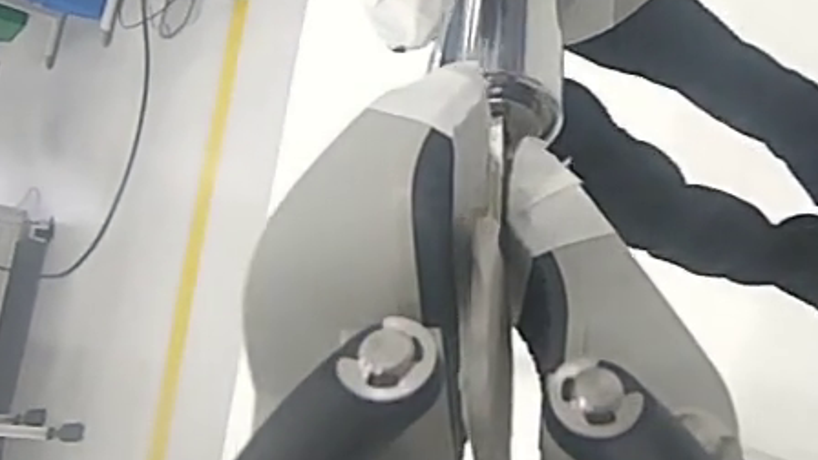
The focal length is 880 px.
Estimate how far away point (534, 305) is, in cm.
11.2
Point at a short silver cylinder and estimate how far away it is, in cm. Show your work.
Pixel: (508, 11)
Opposite edges: (453, 7), (557, 7)
Size in the image = 557 - 453 = 104 px
Physical size ≈ 1.7 cm
Depth = focal length · physical size / size in the image = 880 · 1.7 / 104 = 14.4 cm
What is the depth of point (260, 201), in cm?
215.0
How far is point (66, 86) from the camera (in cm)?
374.8
